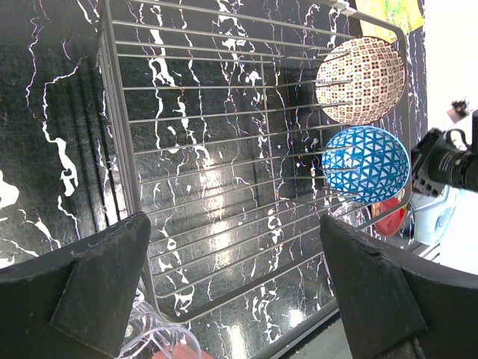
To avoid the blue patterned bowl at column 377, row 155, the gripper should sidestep left.
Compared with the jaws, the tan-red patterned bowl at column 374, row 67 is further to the right in the image.
